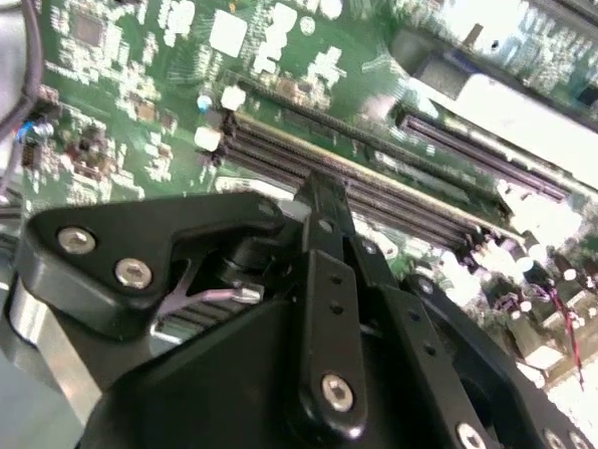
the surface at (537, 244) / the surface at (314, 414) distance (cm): 19
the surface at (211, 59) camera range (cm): 16
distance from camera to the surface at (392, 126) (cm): 18
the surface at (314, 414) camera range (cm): 6
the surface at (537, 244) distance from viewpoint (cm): 20
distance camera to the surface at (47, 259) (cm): 6
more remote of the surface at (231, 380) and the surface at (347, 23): surface at (347, 23)
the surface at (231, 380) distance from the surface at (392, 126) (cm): 14
